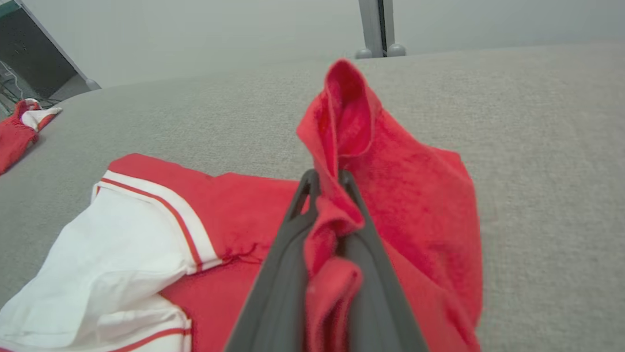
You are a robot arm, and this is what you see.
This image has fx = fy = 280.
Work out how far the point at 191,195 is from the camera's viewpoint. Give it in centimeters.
21.7 centimeters.
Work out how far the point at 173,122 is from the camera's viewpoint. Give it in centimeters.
32.9 centimeters.
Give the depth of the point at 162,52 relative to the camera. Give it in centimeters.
78.1 centimeters.
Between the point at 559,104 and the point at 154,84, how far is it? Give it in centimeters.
52.0 centimeters.
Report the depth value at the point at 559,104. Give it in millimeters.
200 millimeters.
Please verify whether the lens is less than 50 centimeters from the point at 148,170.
Yes.
